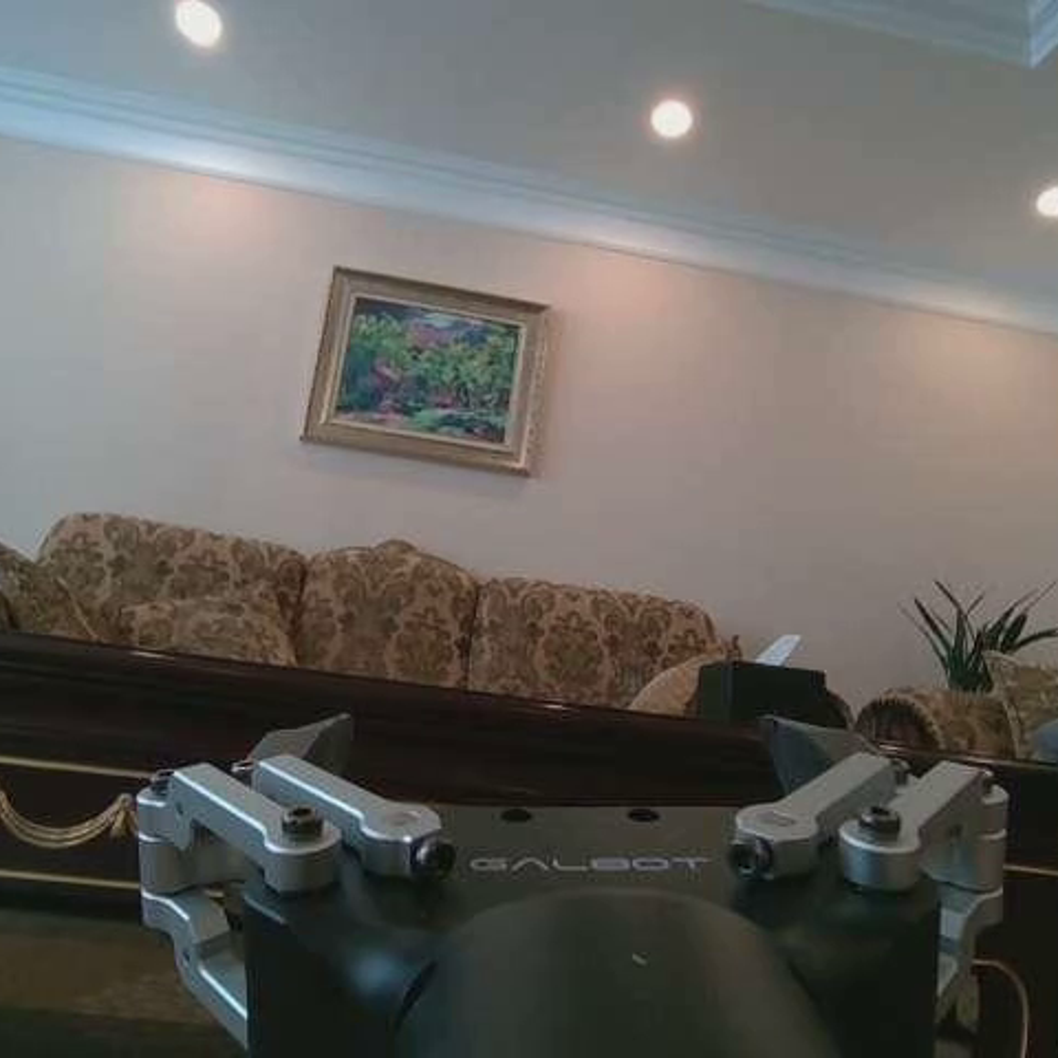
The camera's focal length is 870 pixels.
Question: Which is closer to the camera if you compare the sofa @ x=373, y=618 and the dark bench @ x=87, y=708? Use a full sentence.
Answer: Between the sofa @ x=373, y=618 and the dark bench @ x=87, y=708, the one closer to the camera is the dark bench.

Question: From this photo, how wide is the framed painting @ x=430, y=369, in m? Tell me briefly.
Answer: The framed painting @ x=430, y=369 is roughly 0.82 m across.

Question: Distance between the sofa @ x=373, y=618 and the framed painting @ x=430, y=369 please
In m, please. Use a full sentence.
Answer: The segment joining the sofa @ x=373, y=618 and the framed painting @ x=430, y=369 has a length of 1.02 m.

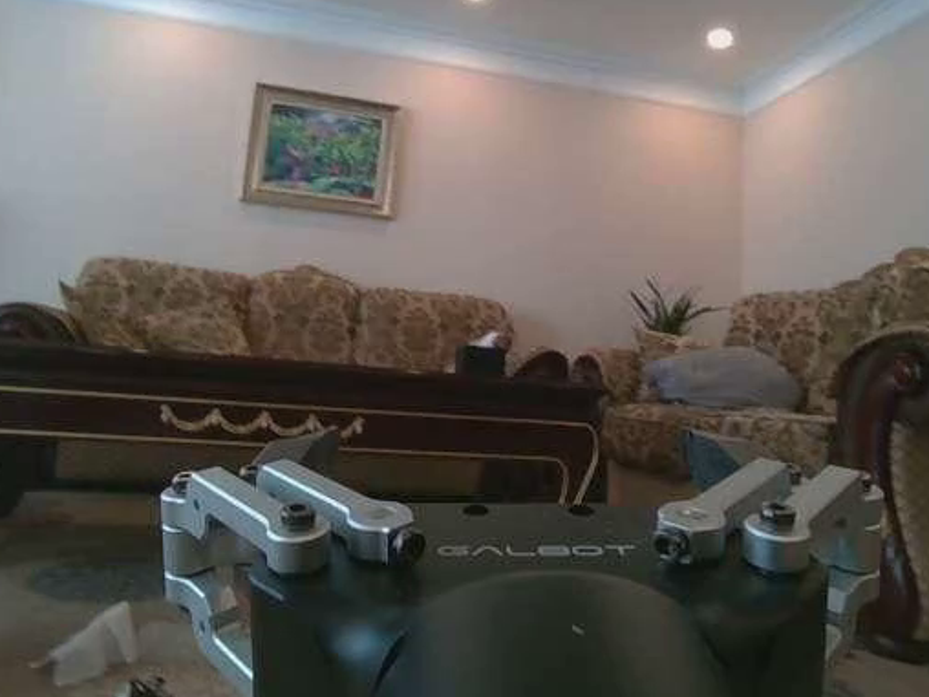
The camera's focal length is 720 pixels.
Question: Which is closer to the camera if you compare the black tissue box @ x=485, y=355 and the white tissue @ x=92, y=643? Use a full sentence.
Answer: Between the black tissue box @ x=485, y=355 and the white tissue @ x=92, y=643, the one closer to the camera is the white tissue.

Question: From this photo, how wide is the white tissue @ x=92, y=643, in m? Tell me briefly.
Answer: The white tissue @ x=92, y=643 is roughly 0.08 m across.

Question: Distance between the black tissue box @ x=485, y=355 and the table @ x=267, y=403 please
In m, please. Use a full sentence.
Answer: The segment joining the black tissue box @ x=485, y=355 and the table @ x=267, y=403 has a length of 0.62 m.

